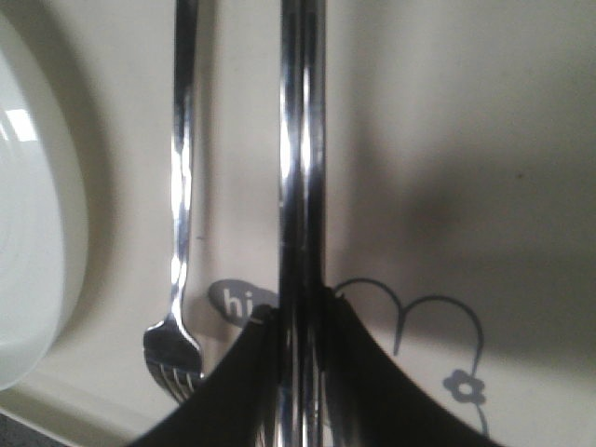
pixel <58, 380> camera range ... 20.8 centimetres
pixel <485, 189>–pixel <58, 380> distance ... 19.7 centimetres
pixel <266, 378> depth (from camera) ... 8.6 centimetres
viewer distance to pixel <507, 431> ... 13.4 centimetres
farther of pixel <485, 189> and pixel <170, 426> ... pixel <485, 189>
